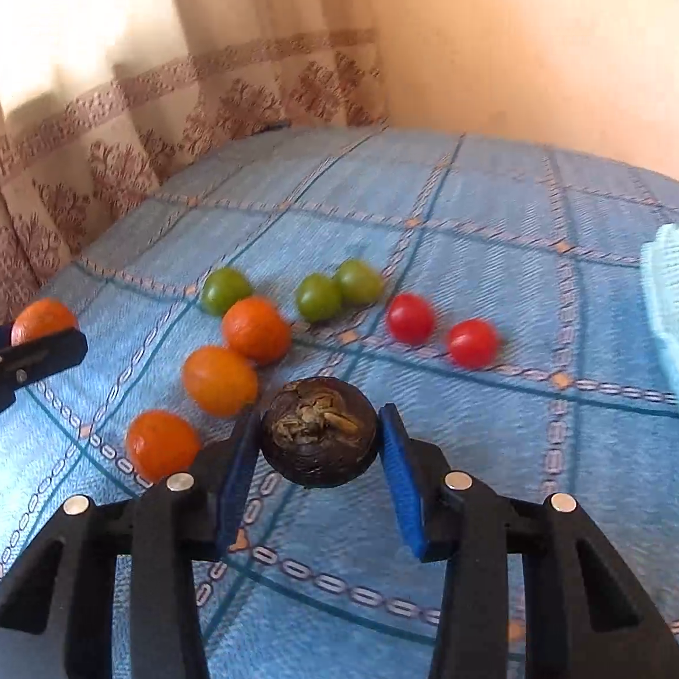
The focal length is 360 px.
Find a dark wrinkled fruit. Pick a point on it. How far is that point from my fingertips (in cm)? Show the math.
Where the fingertips would meet: at (319, 423), depth ≈ 12.9 cm
Dark wrinkled fruit: at (319, 431), depth ≈ 10.4 cm
Forward = object depth - fingertip depth = 10.4 - 12.9 = -2.5 cm
Right of the fingertips ≈ 0.0 cm
Down from the fingertips ≈ -0.5 cm
Straight-line distance = sqrt(forward^2 + right^2 + down^2) = sqrt((-2.5)^2 + 0.0^2 + (-0.5)^2) = 2.5 cm
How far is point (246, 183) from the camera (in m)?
0.393
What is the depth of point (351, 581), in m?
0.119
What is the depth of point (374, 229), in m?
0.284
